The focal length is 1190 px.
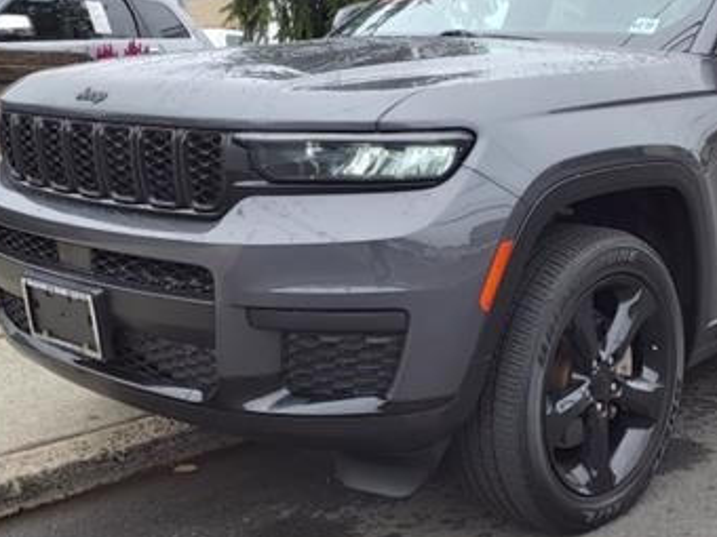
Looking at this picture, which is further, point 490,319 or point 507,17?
point 507,17

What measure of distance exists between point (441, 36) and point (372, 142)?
132 cm

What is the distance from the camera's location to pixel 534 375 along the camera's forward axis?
113 inches

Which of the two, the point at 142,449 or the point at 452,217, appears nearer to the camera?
the point at 452,217

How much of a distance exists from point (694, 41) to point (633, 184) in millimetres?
654

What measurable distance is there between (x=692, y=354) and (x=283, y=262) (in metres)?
1.52

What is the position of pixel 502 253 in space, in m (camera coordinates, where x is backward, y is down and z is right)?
(-2.70, -0.03, 0.33)

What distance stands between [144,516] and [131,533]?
4.8 inches

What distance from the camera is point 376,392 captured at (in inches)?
105

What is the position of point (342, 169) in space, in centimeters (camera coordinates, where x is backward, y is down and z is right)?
(-266, -22, -3)

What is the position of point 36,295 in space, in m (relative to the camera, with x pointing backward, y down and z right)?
(-3.20, 0.07, -0.83)

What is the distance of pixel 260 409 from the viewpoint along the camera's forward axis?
8.91 ft

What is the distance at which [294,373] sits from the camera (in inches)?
106

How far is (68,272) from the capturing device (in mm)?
3103

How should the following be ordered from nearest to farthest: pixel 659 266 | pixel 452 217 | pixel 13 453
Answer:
pixel 452 217 < pixel 659 266 < pixel 13 453

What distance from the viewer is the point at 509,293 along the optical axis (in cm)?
276

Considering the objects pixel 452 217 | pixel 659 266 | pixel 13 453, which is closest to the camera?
pixel 452 217

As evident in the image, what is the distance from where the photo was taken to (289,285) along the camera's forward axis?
2617mm

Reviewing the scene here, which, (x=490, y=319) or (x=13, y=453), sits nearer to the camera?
(x=490, y=319)

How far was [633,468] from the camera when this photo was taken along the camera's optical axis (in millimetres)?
3276

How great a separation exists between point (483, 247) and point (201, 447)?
5.59 ft

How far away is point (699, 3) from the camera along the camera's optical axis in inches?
140

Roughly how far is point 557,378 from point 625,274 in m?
0.33
